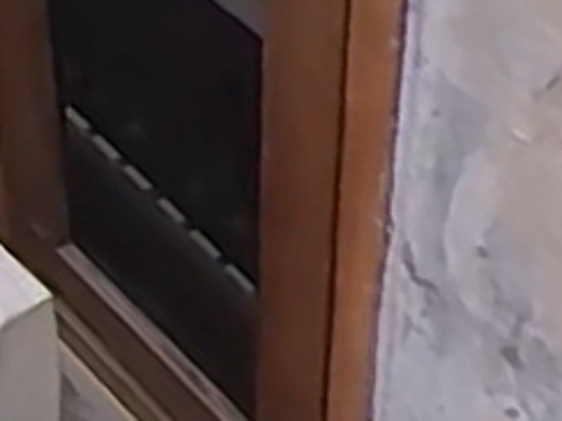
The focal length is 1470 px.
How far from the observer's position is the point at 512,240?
74.5cm

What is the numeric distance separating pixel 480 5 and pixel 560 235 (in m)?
0.12

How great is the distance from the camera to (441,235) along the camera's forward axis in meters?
0.79

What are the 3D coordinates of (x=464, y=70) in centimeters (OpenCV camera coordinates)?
(8.6, -6.7, 71.5)

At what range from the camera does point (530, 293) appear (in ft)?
2.49

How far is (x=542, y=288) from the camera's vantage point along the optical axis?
0.75 metres

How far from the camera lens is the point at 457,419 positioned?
86.2 centimetres

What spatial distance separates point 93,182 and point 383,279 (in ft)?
3.21

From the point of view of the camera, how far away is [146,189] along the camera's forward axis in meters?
1.77

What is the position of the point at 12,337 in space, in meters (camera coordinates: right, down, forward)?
(-0.172, 0.082, 0.936)

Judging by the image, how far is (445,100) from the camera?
73.6cm

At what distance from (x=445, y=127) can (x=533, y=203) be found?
0.06 meters

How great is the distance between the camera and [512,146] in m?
0.70

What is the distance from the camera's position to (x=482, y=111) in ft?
2.35

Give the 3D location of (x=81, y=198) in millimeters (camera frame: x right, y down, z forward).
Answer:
(-243, -13, 1789)
